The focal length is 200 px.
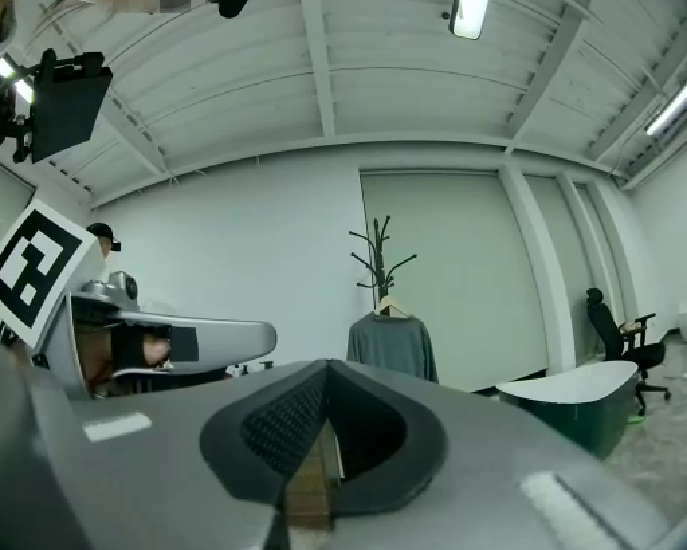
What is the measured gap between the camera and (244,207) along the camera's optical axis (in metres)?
1.731

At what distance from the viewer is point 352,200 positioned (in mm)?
1673

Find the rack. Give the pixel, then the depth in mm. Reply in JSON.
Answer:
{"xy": [377, 259], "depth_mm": 1159}

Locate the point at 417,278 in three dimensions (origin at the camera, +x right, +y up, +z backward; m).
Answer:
(0.617, -0.031, -1.626)

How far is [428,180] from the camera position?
1872 mm

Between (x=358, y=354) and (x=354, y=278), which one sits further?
(x=354, y=278)

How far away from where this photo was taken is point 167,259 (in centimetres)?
167.4

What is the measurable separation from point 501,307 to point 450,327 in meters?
0.535

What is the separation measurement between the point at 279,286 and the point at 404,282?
1.003 m

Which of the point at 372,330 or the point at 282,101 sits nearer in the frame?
the point at 372,330

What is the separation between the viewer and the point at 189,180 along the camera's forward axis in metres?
1.885

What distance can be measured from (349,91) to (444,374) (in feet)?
8.084

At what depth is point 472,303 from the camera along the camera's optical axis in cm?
154.1

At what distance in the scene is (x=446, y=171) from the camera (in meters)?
1.870

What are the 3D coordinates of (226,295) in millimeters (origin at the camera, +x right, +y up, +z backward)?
(-982, -183, -1555)

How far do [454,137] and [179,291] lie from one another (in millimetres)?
3040

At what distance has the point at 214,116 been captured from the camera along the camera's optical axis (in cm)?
135.5
